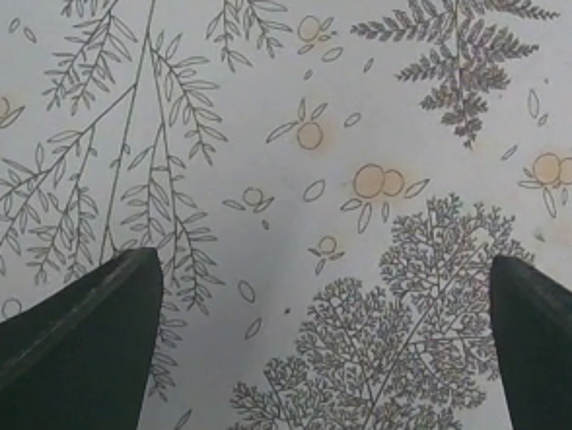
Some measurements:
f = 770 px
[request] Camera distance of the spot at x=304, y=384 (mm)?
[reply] 250
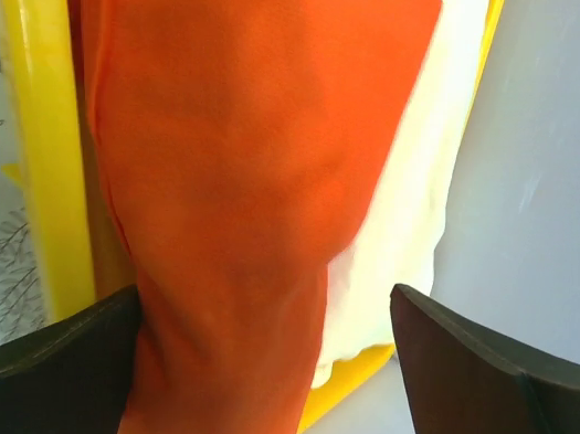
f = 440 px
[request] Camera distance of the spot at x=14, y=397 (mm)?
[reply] 70
